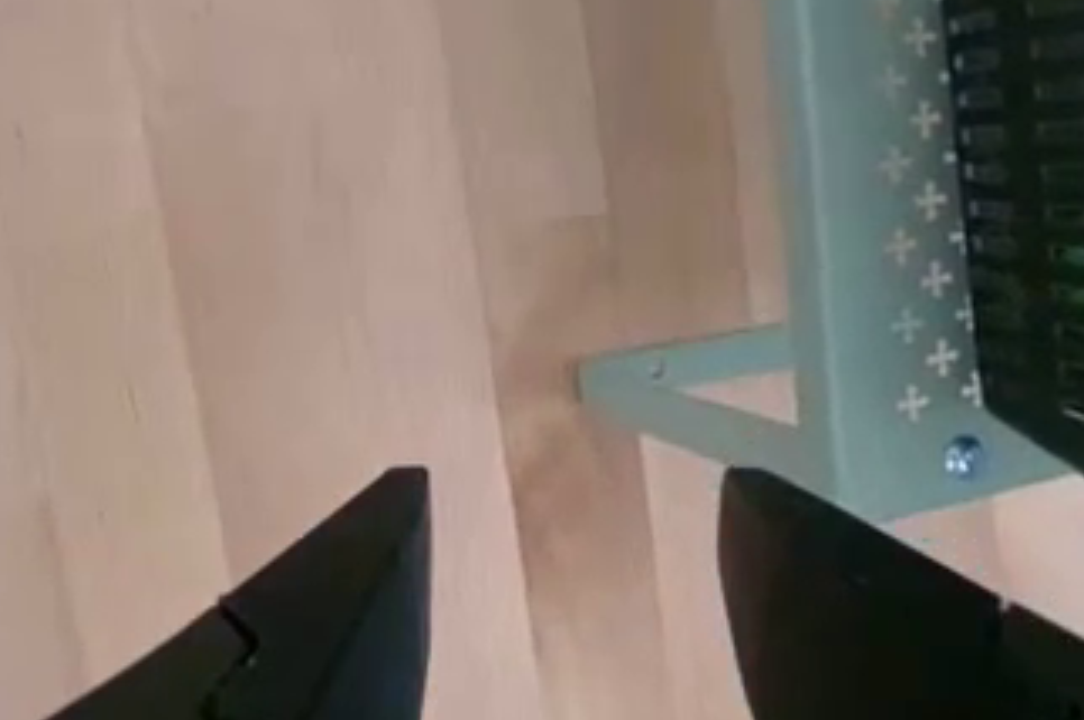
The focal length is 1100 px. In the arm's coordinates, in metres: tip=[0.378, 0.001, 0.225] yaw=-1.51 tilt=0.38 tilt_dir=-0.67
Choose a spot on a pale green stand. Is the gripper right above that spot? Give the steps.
Pale green stand: pixel (846, 132)
Going straight down, the gripper lands at: (323, 332)
Error right in the picture ≈ 0.083 m
Error up in the picture ≈ 0.049 m
Picture right, in the arm's axes = (cos(yaw), sin(yaw)) = (cos(-1.51), sin(-1.51)) = (0.061, -0.998)
Picture up, in the arm's axes = (-sin(yaw), cos(yaw)) = (0.998, 0.061)
Move = error right * picture right + error up * picture up = 0.083 * (0.061, -0.998) + 0.049 * (0.998, 0.061) = (0.054, -0.080) m
New position = tip + move = (0.378, 0.001) + (0.054, -0.080) = (0.432, -0.079) m
Length of the move = sqrt(0.054^2 + (-0.080)^2) = 0.097 m
Lined up (within 0.02 m)? 0.097 >= 0.02, so no
